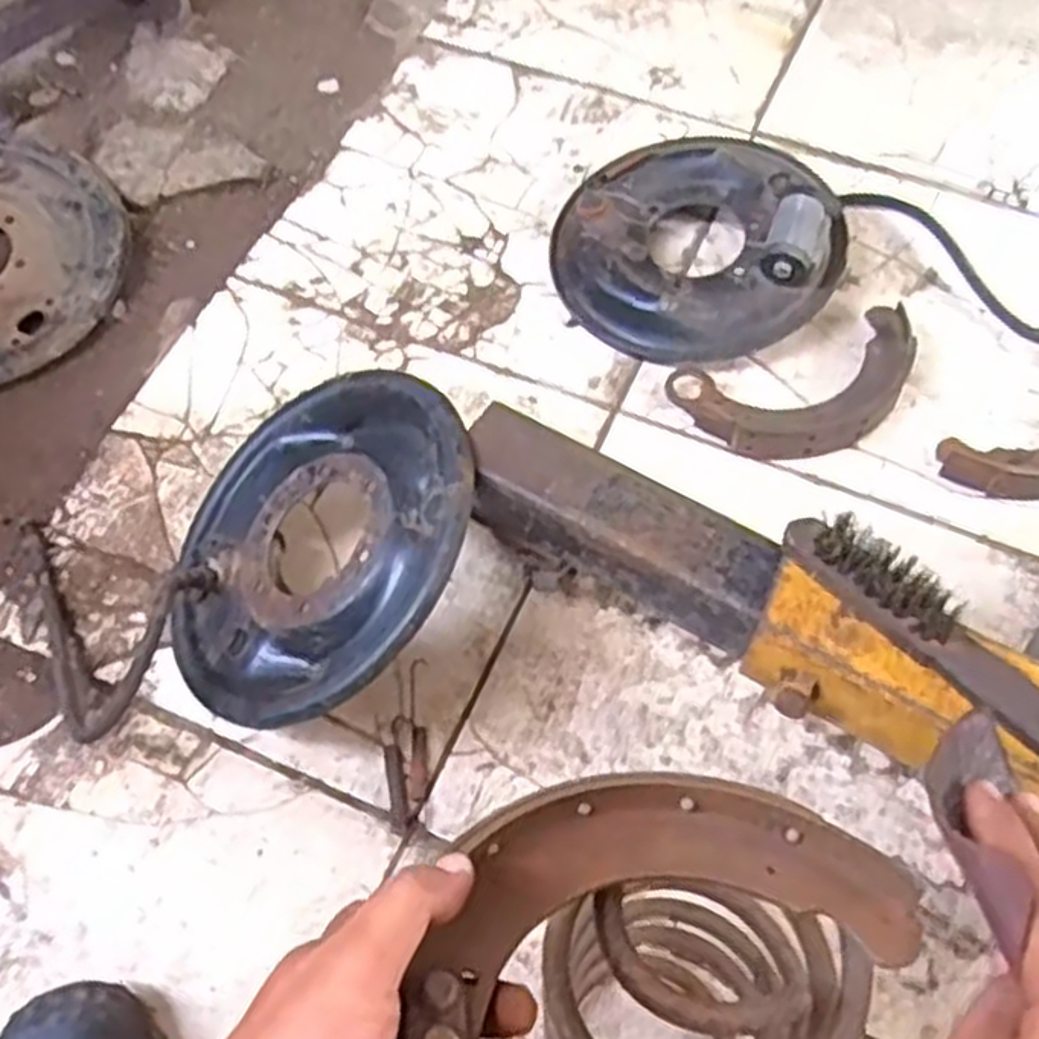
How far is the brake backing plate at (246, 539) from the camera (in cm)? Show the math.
Edges: (412, 375), (237, 726)
Physical span across the view ≈ 28.2 cm
Apparent span = sqrt((412 - 237)^2 + (726 - 375)^2) = 392 px
Focal length ≈ 1040 px
Depth = focal length * physical span / apparent span = 1040 * 28.2 / 392 = 74.8 cm
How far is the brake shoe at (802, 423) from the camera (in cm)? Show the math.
Edges: (672, 403), (912, 328)
Physical span across the view ≈ 22.3 cm
Apparent span = sqrt((912 - 672)^2 + (403 - 328)^2) = 251 px
Depth = focal length * physical span / apparent span = 1040 * 22.3 / 251 = 92.4 cm
